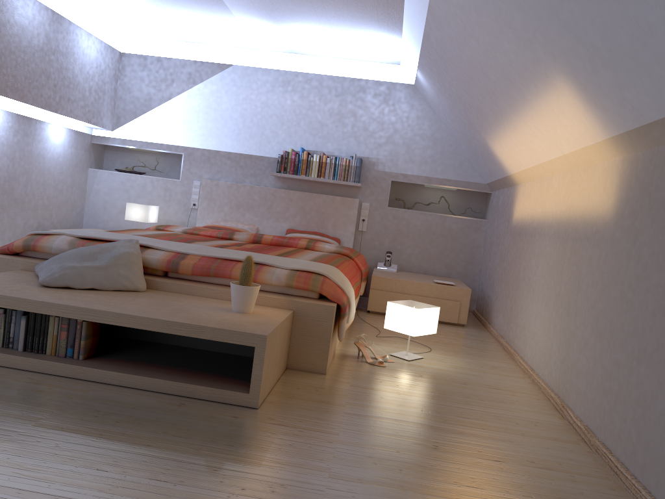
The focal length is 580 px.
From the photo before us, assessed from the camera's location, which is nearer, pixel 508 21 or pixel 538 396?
pixel 508 21

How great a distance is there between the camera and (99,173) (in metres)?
6.17

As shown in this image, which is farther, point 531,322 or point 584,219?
point 531,322

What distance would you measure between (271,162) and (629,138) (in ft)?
13.4

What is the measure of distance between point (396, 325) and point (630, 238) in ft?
4.91

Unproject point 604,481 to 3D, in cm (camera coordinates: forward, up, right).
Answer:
(207, -83, 98)

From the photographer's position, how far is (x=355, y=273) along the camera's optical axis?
165 inches

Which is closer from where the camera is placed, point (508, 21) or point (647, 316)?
point (647, 316)

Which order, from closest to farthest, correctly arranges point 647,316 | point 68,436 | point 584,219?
point 68,436, point 647,316, point 584,219

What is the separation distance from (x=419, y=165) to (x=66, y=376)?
4.20m

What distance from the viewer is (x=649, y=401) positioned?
1.99 m

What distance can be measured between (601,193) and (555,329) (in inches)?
32.0

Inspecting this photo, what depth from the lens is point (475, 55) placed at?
3468mm

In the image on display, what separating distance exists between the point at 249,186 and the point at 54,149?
1881 mm

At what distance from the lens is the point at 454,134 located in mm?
5599

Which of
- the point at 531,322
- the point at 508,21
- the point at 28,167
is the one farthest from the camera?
the point at 28,167

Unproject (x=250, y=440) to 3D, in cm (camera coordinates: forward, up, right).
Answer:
(202, -67, -29)

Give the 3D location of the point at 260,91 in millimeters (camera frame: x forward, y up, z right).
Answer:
(5957, 1636, -749)

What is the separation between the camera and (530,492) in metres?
1.90

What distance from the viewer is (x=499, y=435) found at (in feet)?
7.88

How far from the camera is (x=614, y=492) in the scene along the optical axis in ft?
6.50

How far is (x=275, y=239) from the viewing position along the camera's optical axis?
16.0 ft

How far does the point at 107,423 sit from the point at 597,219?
2294 mm
